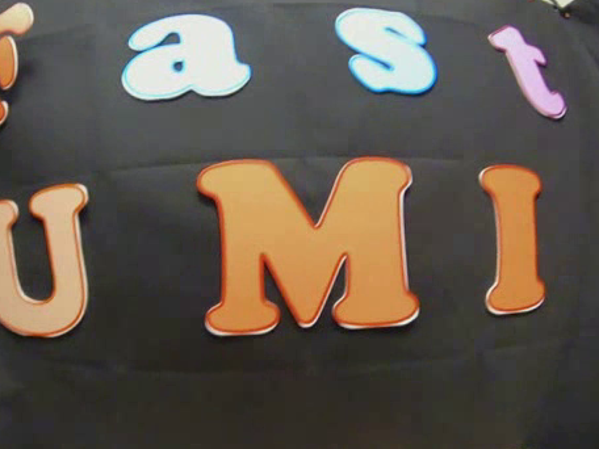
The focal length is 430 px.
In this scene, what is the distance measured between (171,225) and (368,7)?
0.690m

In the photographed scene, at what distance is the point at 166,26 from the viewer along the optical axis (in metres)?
0.804

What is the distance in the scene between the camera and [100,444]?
62.1 cm

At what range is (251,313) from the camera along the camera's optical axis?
70.1 cm

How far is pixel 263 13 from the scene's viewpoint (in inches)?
32.60

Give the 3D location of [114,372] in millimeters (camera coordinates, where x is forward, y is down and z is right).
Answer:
(651, 300, -319)

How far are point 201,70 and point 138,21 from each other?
0.724 ft

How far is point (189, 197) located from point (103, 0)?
631 millimetres

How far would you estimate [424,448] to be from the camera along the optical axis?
674mm

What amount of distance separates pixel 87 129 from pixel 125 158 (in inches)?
4.47

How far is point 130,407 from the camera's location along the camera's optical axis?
64.4 cm

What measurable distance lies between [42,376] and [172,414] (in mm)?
267

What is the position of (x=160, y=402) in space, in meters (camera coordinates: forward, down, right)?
(0.656, 0.361, -0.232)

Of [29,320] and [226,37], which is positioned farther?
[226,37]

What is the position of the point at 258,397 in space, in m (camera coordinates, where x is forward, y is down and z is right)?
(0.687, 0.342, -0.057)

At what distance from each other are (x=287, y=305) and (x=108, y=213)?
0.371 metres

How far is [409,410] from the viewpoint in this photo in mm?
692

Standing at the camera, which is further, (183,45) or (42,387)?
(183,45)

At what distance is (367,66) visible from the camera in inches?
31.02

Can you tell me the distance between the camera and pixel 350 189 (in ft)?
2.455
